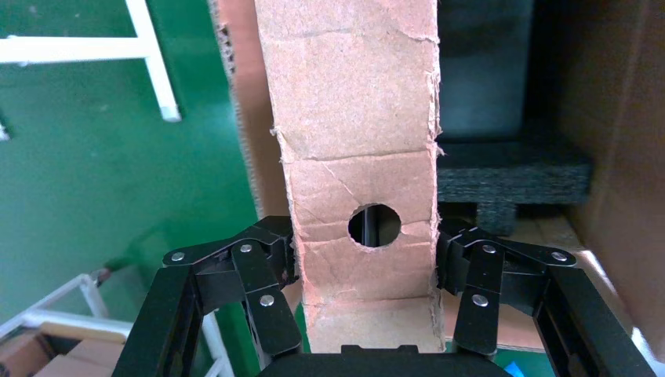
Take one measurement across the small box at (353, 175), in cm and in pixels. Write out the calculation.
True size ≈ 5.2 cm
Edge pixels: (285, 177), (436, 174)
Size in the image = √((436 − 285)² + (177 − 174)²) = 151 px
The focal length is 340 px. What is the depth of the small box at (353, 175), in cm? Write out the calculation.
Distance from the camera = focal length × true size / size in the image = 340 × 5.2 / 151 = 11.7 cm
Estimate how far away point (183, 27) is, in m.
1.054
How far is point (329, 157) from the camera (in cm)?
11.6
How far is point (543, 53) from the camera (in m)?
0.405
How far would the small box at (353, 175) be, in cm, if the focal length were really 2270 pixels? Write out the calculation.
Distance from the camera = focal length × true size / size in the image = 2270 × 5.2 / 151 = 78.2 cm
